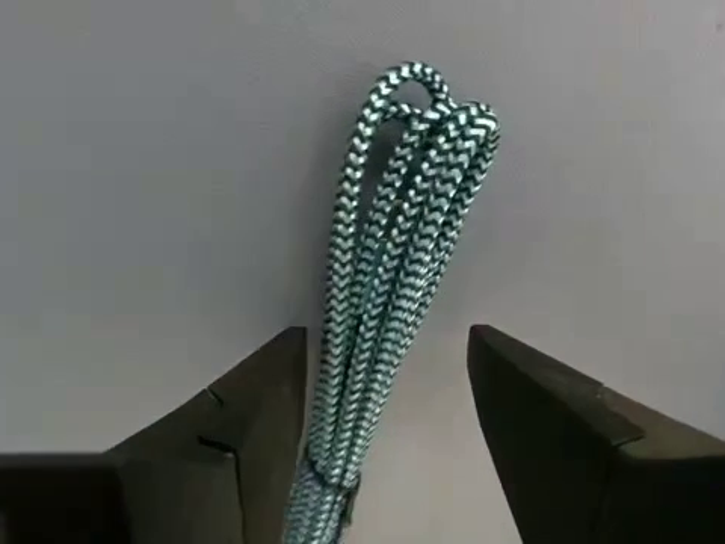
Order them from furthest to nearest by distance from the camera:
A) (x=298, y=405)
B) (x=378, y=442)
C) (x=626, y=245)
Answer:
(x=378, y=442), (x=626, y=245), (x=298, y=405)

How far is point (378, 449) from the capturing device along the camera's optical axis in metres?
0.132

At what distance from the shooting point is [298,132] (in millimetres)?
100

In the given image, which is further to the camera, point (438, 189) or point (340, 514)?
point (340, 514)

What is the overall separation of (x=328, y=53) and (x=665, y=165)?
0.244 feet

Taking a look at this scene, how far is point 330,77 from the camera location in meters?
0.096

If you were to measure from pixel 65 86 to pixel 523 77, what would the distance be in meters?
0.085

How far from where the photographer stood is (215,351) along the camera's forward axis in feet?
0.371

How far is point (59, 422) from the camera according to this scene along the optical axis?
0.116 meters

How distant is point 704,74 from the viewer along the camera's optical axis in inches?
3.86

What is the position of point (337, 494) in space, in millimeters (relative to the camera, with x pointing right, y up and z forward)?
(-7, -61, 135)

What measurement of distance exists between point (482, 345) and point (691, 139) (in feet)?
0.203

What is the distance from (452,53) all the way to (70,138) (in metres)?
0.074

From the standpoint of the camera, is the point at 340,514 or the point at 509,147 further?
the point at 340,514

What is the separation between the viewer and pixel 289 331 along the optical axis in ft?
0.327

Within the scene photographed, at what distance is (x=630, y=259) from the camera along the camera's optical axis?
0.371ft

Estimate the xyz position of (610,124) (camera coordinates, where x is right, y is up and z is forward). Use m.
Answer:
(0.050, 0.030, 0.100)
